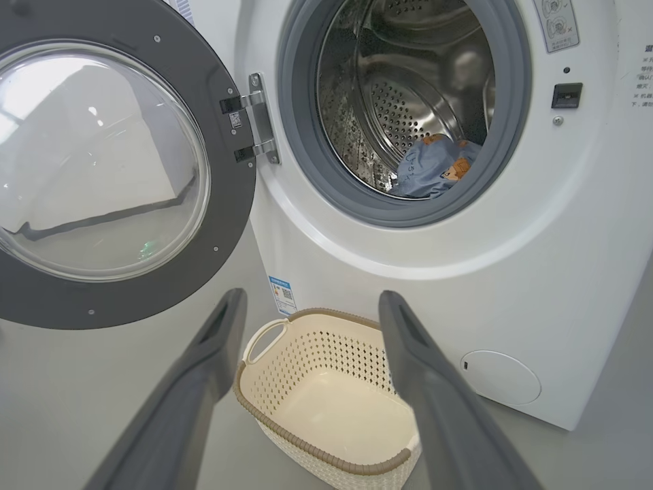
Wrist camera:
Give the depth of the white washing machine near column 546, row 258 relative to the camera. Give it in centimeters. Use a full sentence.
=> The range from the camera to the white washing machine near column 546, row 258 is 36.5 cm.
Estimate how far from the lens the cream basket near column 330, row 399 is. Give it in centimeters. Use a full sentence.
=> The camera is separated from the cream basket near column 330, row 399 by 58.1 cm.
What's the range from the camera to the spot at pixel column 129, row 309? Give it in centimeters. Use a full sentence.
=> From the lens, the spot at pixel column 129, row 309 is about 46.3 cm away.
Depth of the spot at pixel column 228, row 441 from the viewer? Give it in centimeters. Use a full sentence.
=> In camera coordinates, the spot at pixel column 228, row 441 has a depth of 52.9 cm.
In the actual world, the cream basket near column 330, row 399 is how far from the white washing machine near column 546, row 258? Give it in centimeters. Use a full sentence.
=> Measured point to point, the cream basket near column 330, row 399 and the white washing machine near column 546, row 258 are 40.1 cm apart.
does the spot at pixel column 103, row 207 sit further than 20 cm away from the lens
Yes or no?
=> Yes.
